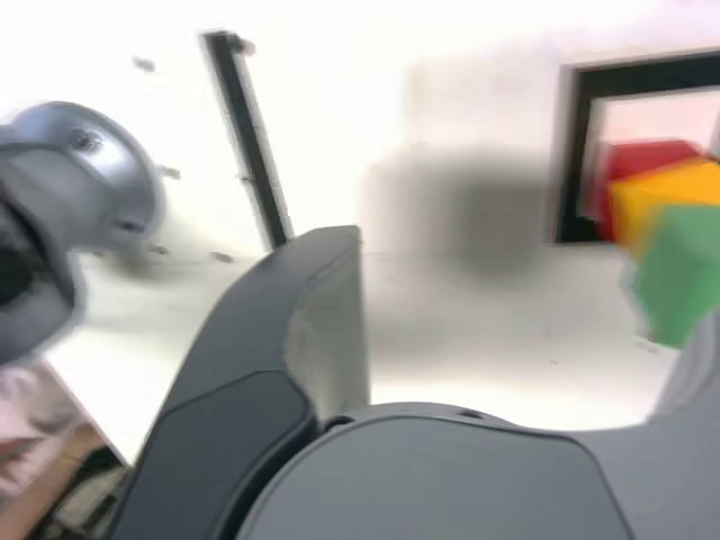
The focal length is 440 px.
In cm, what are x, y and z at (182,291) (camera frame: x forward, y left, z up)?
(35.7, 14.2, -1.7)

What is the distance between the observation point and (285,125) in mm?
261

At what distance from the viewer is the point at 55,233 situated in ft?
0.80

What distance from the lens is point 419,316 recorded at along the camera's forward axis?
331 mm

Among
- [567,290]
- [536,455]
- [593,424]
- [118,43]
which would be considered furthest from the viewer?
[593,424]

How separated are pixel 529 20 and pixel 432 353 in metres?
0.23

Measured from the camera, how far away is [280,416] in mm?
66

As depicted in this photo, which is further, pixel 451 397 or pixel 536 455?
pixel 451 397

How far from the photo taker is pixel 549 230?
10.68 inches

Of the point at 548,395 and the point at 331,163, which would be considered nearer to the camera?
the point at 331,163

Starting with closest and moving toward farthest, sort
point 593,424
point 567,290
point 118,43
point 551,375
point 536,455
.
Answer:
1. point 536,455
2. point 118,43
3. point 567,290
4. point 551,375
5. point 593,424

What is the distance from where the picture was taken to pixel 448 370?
1.177ft

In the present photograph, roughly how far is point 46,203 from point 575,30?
290 mm

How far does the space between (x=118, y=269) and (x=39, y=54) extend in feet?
0.52

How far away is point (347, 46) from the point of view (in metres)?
0.23

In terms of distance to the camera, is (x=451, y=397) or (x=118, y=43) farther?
(x=451, y=397)

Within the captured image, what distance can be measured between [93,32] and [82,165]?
0.08 meters

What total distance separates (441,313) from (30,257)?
259 millimetres

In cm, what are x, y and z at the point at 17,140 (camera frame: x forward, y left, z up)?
(27.1, 21.2, 8.1)

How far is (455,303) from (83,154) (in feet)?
0.86

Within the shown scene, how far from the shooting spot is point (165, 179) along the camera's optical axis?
29.7cm

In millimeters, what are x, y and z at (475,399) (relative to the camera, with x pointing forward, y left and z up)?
(375, -102, -111)

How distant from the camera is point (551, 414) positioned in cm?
36.9
